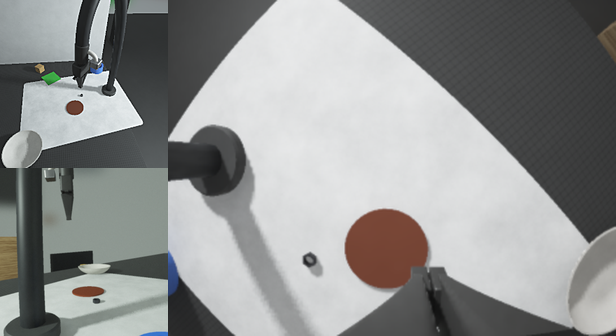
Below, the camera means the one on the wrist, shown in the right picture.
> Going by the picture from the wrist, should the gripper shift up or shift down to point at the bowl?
Move down in the image.
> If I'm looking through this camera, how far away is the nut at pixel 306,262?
Estimated at 13.5 inches.
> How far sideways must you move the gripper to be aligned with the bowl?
I'd say 11.2 inches right.
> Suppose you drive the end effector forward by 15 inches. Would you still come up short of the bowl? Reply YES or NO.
NO
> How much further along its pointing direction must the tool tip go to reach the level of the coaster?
Roughly 8.7 inches.
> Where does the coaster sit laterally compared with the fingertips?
About 1.2 inches left, I think.
